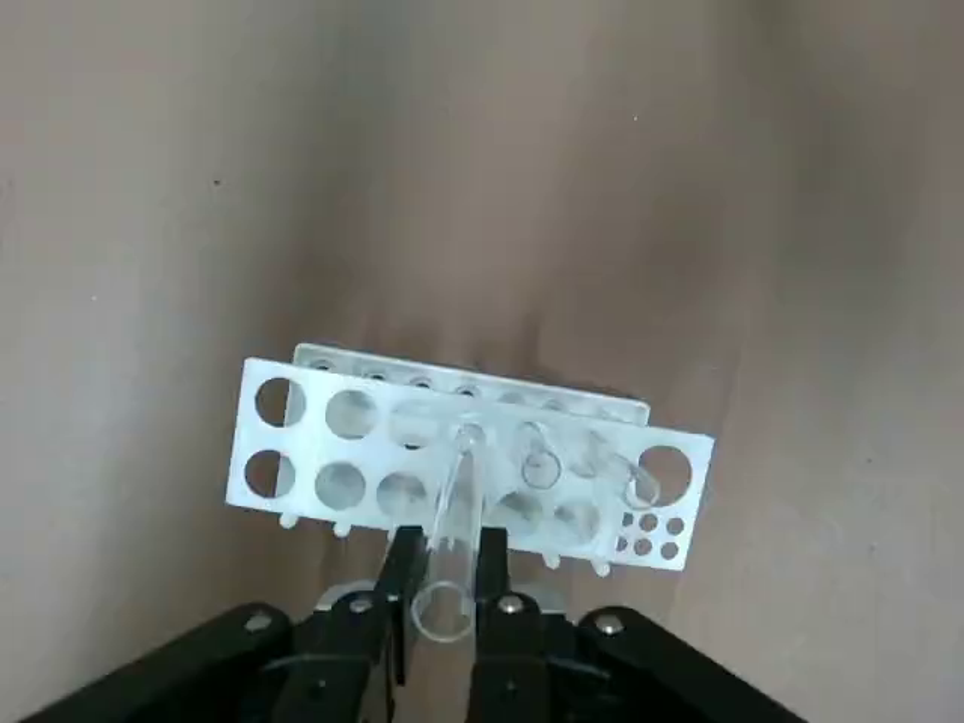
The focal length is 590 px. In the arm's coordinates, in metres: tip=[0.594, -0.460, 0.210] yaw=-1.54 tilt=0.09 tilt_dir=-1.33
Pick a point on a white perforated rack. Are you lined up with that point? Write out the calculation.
White perforated rack: pixel (363, 445)
Where the gripper would land: (453, 558)
Offset right in the image ~ -0.038 m
Offset up in the image ~ 0.005 m
Image right, in the arm's axes = (cos(yaw), sin(yaw)) = (cos(-1.54), sin(-1.54)) = (0.031, -1.000)
Image up, in the arm's axes = (-sin(yaw), cos(yaw)) = (1.000, 0.031)
Move = offset right * image right + offset up * image up = -0.038 * (0.031, -1.000) + 0.005 * (1.000, 0.031) = (0.004, 0.038) m
Target = tip + move = (0.594, -0.460) + (0.004, 0.038) = (0.598, -0.422) m
Distance to move = sqrt(0.004**2 + 0.038**2) = 0.038 m
Lined up (within 0.02 m)? 0.038 >= 0.02, so no
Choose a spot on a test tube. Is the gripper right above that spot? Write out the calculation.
Test tube: pixel (443, 606)
Where the gripper would land: (453, 558)
Offset right in the image ~ -0.003 m
Offset up in the image ~ 0.002 m
Image right, in the arm's axes = (cos(yaw), sin(yaw)) = (cos(-1.54), sin(-1.54)) = (0.031, -1.000)
Image up, in the arm's axes = (-sin(yaw), cos(yaw)) = (1.000, 0.031)
Move = offset right * image right + offset up * image up = -0.003 * (0.031, -1.000) + 0.002 * (1.000, 0.031) = (0.002, 0.003) m
Target = tip + move = (0.594, -0.460) + (0.002, 0.003) = (0.596, -0.457) m
Distance to move = sqrt(0.002**2 + 0.003**2) = 0.004 m
Lined up (within 0.02 m)? 0.004 < 0.02, so yes
